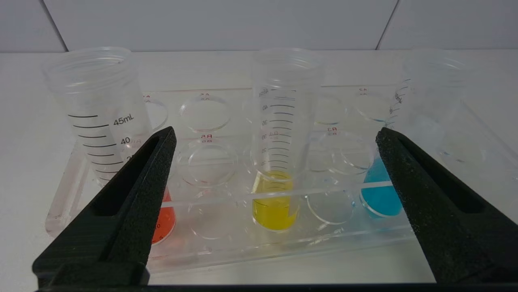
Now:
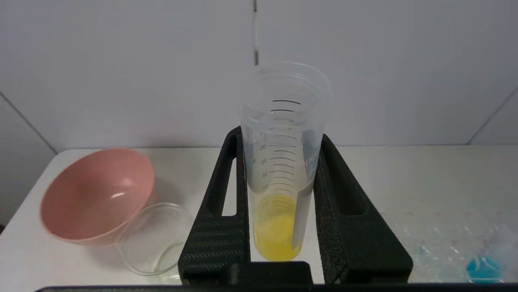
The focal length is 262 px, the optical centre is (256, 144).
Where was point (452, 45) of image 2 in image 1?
out of view
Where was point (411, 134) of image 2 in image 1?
[334, 29]
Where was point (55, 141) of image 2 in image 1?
out of view
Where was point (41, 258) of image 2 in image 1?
out of view
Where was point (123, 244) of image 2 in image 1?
out of view
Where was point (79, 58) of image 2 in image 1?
out of view
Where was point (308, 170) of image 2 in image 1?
moved
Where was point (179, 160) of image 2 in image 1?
out of view
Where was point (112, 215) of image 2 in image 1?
out of view
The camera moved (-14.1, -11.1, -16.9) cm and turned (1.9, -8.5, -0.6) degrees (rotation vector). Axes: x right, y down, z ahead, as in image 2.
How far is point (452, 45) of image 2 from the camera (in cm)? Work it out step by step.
Same point in image 1: out of view, so can't triangulate
Estimated depth ~ 34.9 cm
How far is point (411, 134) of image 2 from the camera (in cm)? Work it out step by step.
Same point in image 1: (334, 29)
Lens distortion: small
Corrected for the turn = (334, 29) rotated by (-1.9, 8.5, 0.6) degrees = (378, 34)
Disparity in y = 34 - 134 = -100 px
Pixels from centre = 34 - 144 = -110 px
Depth = (focal length * move down - pixels from centre * move ahead) / disparity = (262 * (-11.1) - (-110) * (-16.9)) / (-100) = (-2908.2 - 1859) / (-100) = -4767.2 / (-100) = 47.7 cm
